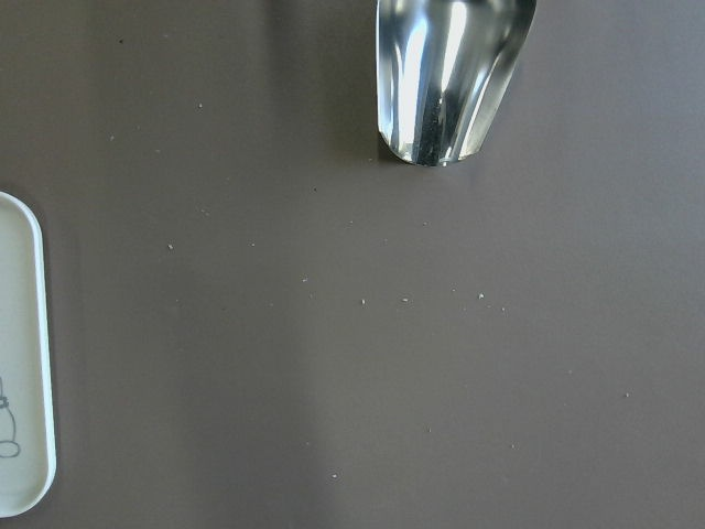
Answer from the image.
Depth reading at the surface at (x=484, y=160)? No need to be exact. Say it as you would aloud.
Thirty-five centimetres.

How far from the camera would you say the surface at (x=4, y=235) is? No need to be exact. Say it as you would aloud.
Thirty-five centimetres.

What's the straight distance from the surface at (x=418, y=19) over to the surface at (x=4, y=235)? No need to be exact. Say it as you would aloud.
Thirty-one centimetres.

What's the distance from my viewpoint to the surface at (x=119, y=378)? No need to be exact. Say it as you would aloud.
Thirty-five centimetres.

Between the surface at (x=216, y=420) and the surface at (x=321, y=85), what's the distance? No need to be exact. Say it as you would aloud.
Twenty-four centimetres.

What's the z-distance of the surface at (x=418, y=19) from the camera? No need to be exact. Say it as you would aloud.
Thirty-two centimetres.

